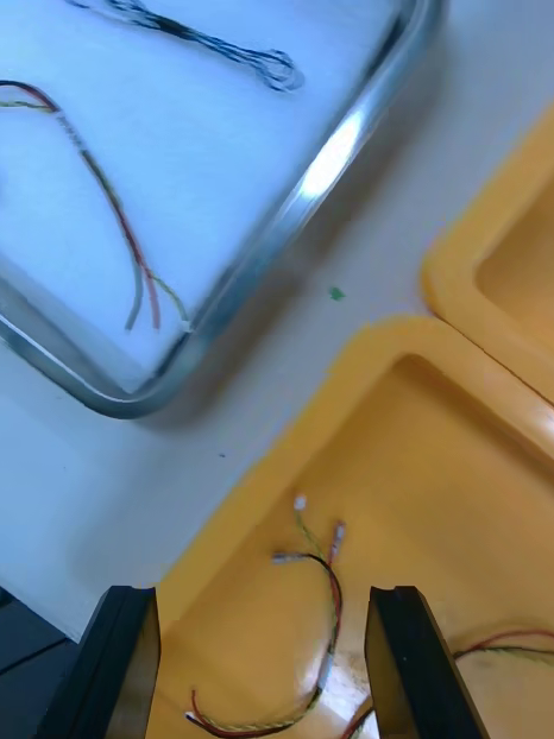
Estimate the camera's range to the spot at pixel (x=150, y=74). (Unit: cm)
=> 23.1 centimeters.
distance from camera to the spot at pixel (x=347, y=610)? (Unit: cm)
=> 27.2 centimeters.
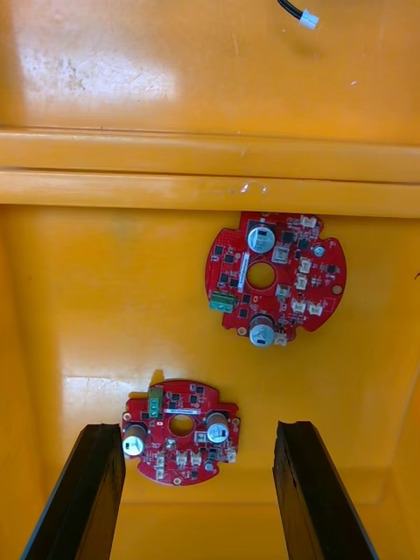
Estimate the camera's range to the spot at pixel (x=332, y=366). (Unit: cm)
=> 25.9 centimeters.
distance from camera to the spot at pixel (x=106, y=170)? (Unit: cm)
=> 15.1 centimeters.
